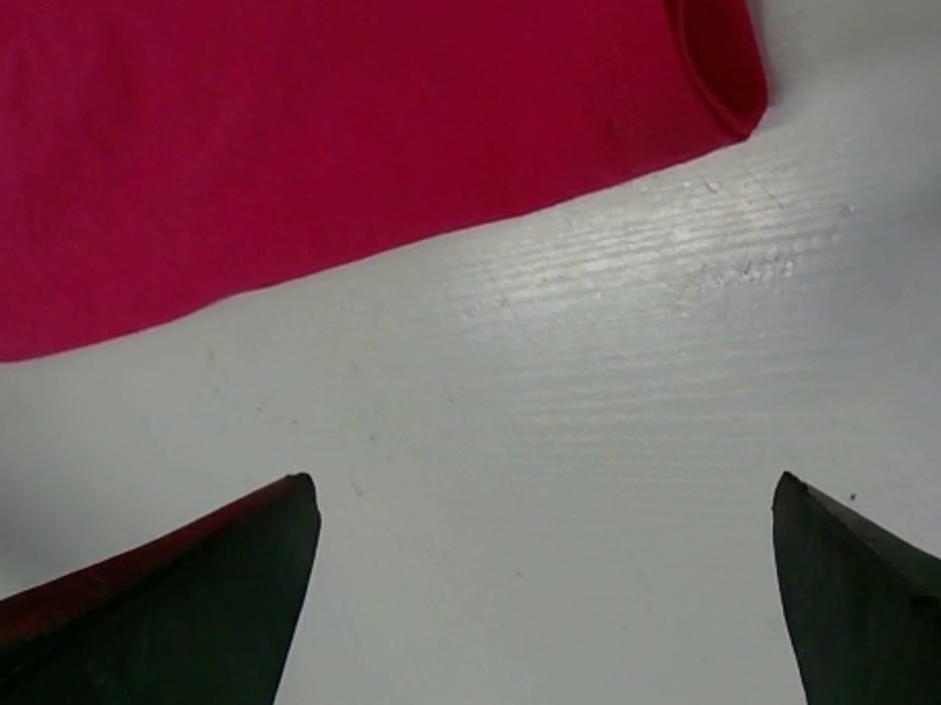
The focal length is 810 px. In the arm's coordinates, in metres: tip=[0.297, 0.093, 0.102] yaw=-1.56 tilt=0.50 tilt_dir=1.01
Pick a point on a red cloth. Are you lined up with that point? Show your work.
Red cloth: pixel (169, 111)
Where the gripper would land: (696, 287)
Error right in the image ~ -0.177 m
Error up in the image ~ 0.029 m
Image right, in the arm's axes = (cos(yaw), sin(yaw)) = (cos(-1.56), sin(-1.56)) = (0.011, -1.000)
Image up, in the arm's axes = (-sin(yaw), cos(yaw)) = (1.000, 0.011)
Move = error right * image right + error up * image up = -0.177 * (0.011, -1.000) + 0.029 * (1.000, 0.011) = (0.027, 0.177) m
Goal = tip + move = (0.297, 0.093) + (0.027, 0.177) = (0.324, 0.270) m
Length of the move = sqrt(0.027**2 + 0.177**2) = 0.179 m
Lined up (within 0.02 m)? 0.179 >= 0.02, so no
